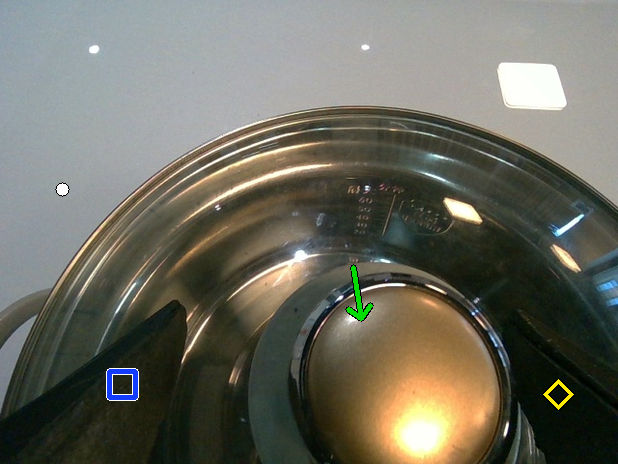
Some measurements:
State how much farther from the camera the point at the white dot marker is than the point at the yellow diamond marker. 0.222 m behind.
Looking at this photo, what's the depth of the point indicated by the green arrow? That's 0.079 m.
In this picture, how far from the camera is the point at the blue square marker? Looks like 0.072 m.
